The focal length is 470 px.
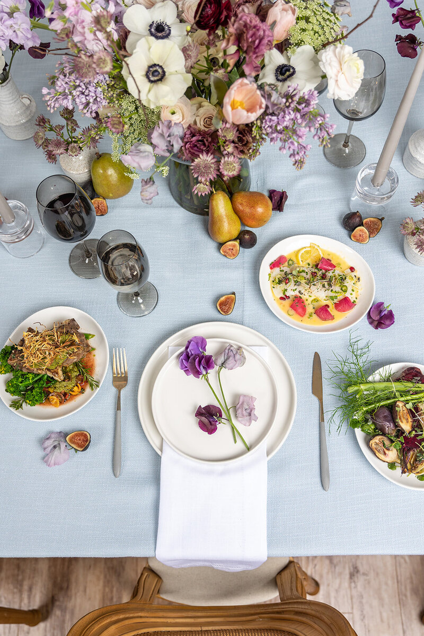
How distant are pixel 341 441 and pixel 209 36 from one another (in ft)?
2.98

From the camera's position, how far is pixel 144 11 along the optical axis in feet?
2.69

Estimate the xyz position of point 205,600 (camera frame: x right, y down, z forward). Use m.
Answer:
(-0.02, 0.84, 1.38)

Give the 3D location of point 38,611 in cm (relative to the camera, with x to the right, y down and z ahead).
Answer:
(-69, 117, 185)

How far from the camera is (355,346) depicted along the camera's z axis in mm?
1196

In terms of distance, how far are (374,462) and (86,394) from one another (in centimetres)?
71

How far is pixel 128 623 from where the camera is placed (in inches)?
42.0

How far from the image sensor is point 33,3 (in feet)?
3.44

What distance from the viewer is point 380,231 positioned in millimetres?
1299

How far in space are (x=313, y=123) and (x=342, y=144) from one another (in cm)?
55

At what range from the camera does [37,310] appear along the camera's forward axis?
4.14ft

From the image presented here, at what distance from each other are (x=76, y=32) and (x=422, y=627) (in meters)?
2.30

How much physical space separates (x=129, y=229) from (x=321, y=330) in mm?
603

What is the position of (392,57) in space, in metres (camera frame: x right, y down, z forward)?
(0.56, -0.81, 1.45)

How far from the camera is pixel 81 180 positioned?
4.30 ft

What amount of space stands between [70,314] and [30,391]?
0.72ft

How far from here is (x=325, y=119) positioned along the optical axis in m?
0.89

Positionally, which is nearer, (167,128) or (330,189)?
(167,128)

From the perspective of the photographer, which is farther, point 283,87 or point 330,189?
point 330,189

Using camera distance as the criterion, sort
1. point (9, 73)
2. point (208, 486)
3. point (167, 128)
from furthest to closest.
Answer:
point (9, 73)
point (208, 486)
point (167, 128)

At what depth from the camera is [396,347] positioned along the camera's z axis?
1.19 m

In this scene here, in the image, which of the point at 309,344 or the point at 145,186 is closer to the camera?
the point at 145,186

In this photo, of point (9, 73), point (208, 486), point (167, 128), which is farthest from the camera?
point (9, 73)
